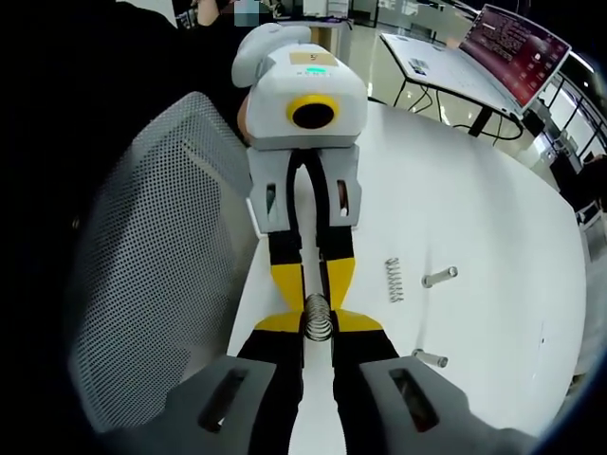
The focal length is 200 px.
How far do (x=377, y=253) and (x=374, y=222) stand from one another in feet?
0.139

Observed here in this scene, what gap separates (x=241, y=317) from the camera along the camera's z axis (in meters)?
0.203

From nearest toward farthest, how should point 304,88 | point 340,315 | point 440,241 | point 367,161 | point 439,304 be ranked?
point 304,88
point 340,315
point 439,304
point 440,241
point 367,161

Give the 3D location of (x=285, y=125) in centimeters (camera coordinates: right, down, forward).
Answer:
(-1.4, -5.5, 10.2)

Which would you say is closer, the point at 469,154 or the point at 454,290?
the point at 454,290

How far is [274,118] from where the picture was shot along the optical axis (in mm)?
96

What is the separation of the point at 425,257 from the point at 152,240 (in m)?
0.307

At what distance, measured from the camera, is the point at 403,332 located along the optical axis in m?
0.188

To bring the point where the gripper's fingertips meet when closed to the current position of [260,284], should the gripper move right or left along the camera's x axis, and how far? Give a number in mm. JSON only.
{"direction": "left", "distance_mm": 63}

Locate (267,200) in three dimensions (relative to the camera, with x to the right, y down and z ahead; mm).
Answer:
(-29, -16, 135)

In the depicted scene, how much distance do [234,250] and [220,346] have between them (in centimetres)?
13.8

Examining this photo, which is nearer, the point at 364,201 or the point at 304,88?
the point at 304,88

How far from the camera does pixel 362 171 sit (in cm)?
29.0

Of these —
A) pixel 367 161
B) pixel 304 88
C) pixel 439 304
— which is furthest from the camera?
pixel 367 161

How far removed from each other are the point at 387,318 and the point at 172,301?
0.765ft

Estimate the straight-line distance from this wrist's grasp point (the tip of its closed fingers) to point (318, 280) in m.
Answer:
0.095

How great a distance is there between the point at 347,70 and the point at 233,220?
0.210 metres

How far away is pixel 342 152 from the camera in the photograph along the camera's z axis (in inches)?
5.55

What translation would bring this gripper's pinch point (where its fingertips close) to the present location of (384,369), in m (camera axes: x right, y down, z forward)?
(0.020, -0.015, -0.076)

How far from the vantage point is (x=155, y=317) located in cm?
13.8

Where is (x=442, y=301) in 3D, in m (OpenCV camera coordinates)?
(0.165, 0.098, 0.199)

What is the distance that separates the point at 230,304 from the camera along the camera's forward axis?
0.780 ft

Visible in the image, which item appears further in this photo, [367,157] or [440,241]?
[367,157]

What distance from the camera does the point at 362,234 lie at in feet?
0.800

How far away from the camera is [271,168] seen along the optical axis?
13.3 centimetres

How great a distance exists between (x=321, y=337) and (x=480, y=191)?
1.233 feet

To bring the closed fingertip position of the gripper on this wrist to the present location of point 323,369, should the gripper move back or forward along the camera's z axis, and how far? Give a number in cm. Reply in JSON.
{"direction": "forward", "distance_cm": 4.9}
